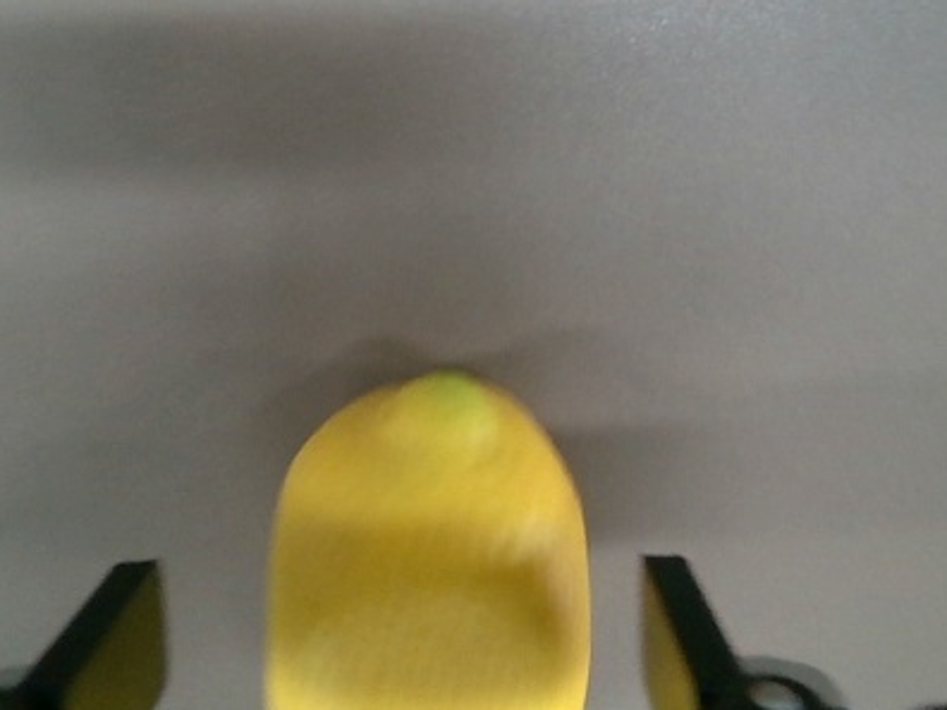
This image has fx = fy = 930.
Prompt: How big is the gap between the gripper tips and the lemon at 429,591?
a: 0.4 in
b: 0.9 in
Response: a

